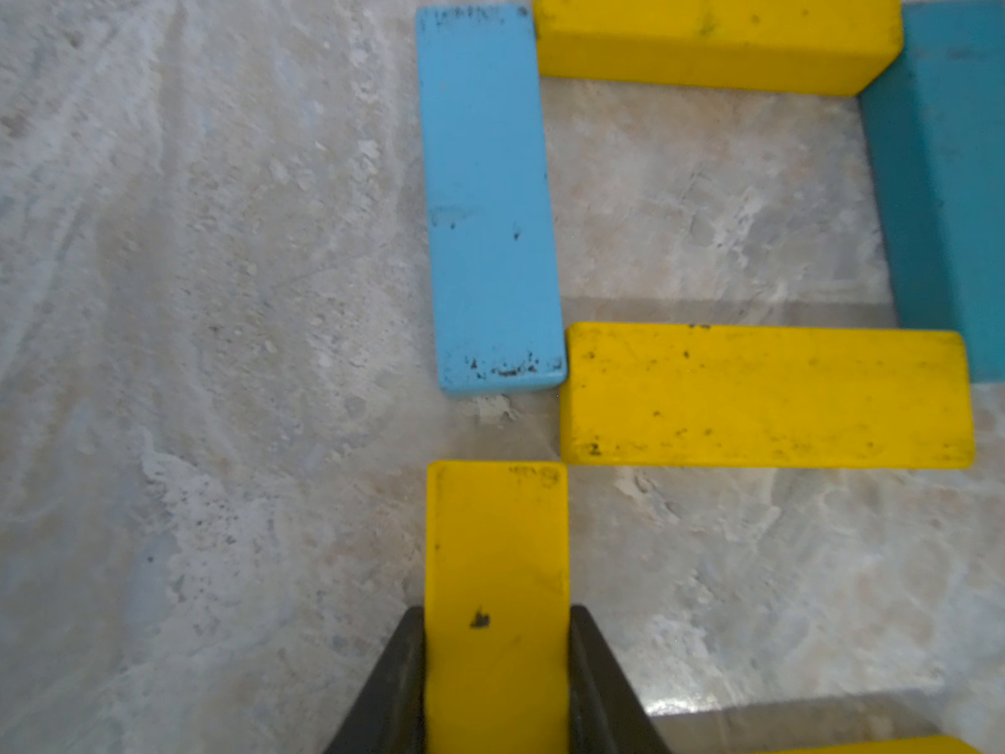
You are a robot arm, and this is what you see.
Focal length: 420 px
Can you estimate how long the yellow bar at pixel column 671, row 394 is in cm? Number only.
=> 9.2
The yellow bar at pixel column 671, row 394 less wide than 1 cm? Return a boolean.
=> false
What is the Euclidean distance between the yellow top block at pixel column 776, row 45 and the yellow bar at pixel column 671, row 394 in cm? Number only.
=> 8.5
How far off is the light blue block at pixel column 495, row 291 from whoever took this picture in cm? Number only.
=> 9.4
